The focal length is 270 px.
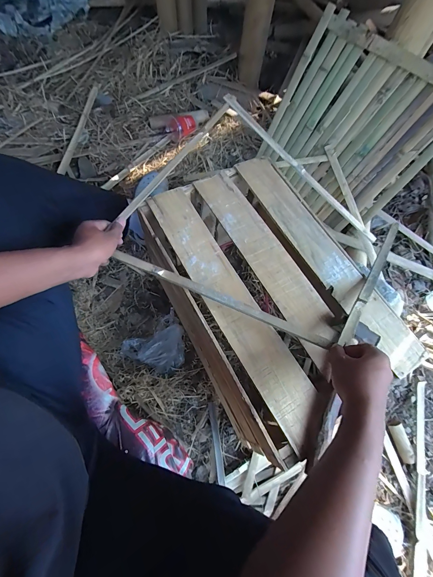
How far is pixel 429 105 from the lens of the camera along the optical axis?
0.70 m

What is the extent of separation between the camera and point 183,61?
3.650 feet

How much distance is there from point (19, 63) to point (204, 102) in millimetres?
800

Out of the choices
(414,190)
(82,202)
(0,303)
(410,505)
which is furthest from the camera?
(414,190)

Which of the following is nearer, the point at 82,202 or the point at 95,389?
the point at 95,389

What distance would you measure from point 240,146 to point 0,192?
877 mm

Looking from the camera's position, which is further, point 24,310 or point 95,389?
point 95,389

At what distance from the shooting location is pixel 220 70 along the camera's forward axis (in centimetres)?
108.7

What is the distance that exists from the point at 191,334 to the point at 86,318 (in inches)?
12.47

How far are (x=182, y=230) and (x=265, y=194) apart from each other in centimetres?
22.3

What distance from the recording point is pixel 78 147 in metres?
1.02

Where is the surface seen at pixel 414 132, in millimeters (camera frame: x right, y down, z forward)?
(541, -426, 732)

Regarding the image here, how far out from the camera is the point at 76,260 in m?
0.43

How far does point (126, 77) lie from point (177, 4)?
0.39 meters

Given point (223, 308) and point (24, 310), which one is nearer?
point (24, 310)

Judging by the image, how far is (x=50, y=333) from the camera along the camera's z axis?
455 mm

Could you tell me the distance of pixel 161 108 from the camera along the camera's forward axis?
1.12m

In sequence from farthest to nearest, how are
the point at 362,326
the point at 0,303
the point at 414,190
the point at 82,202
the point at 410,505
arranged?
the point at 414,190 → the point at 410,505 → the point at 82,202 → the point at 362,326 → the point at 0,303

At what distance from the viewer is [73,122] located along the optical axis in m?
1.04

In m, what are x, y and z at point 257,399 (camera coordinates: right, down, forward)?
(0.121, 0.329, 0.791)

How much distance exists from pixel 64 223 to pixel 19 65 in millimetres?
1092

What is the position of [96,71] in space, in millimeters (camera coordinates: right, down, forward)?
(-520, -940, 1162)

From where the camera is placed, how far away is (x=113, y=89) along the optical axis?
1.14 metres
